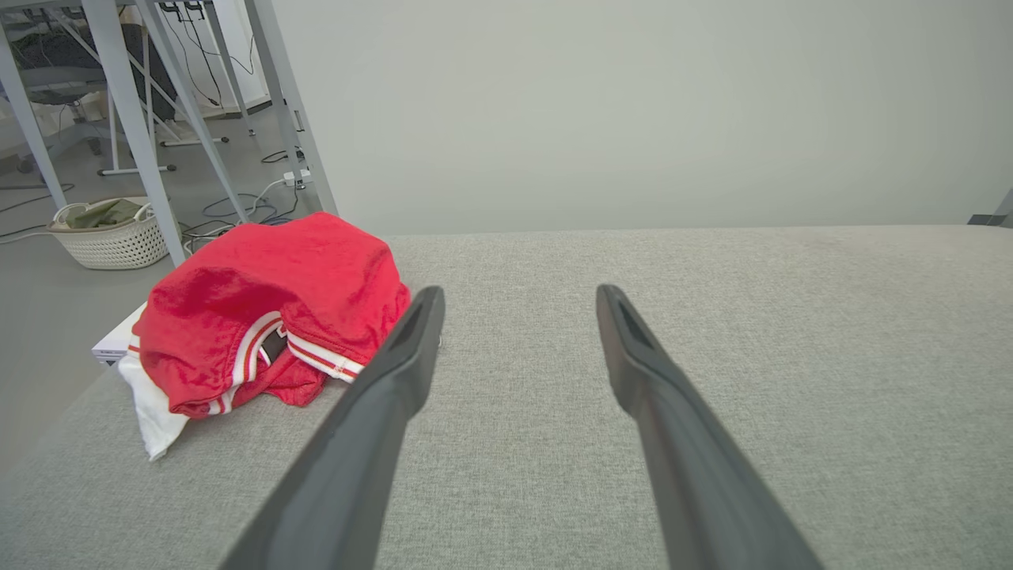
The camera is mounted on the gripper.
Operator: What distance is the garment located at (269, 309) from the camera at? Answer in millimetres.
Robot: 276 millimetres
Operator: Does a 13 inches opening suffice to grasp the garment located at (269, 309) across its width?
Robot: yep
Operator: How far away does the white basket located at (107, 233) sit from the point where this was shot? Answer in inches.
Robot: 40 inches
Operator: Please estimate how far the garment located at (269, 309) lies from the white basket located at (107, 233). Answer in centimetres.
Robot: 118 centimetres
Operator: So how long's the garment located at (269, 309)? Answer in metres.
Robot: 0.23 metres
